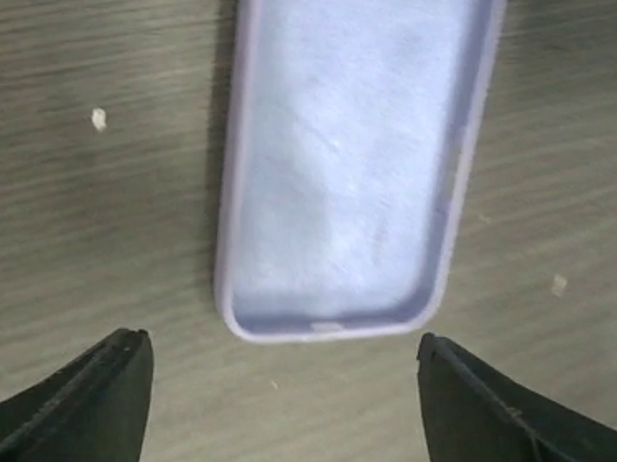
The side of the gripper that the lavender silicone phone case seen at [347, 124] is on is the right.
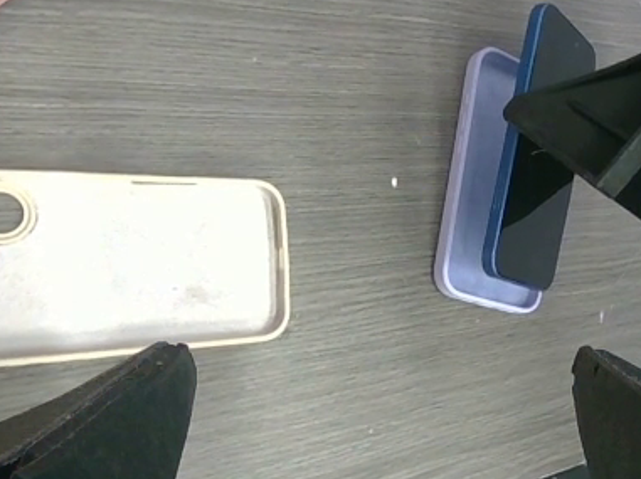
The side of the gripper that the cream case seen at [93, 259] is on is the left.
